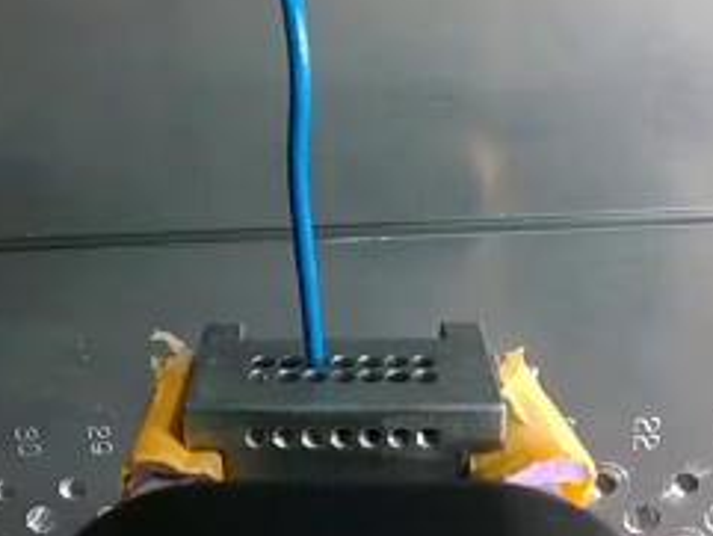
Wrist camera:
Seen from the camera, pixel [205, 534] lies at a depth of 7.7 centimetres.
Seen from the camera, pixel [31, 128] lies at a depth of 20.6 centimetres.
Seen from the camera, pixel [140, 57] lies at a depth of 19.8 centimetres.
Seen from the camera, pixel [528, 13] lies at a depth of 19.0 centimetres.
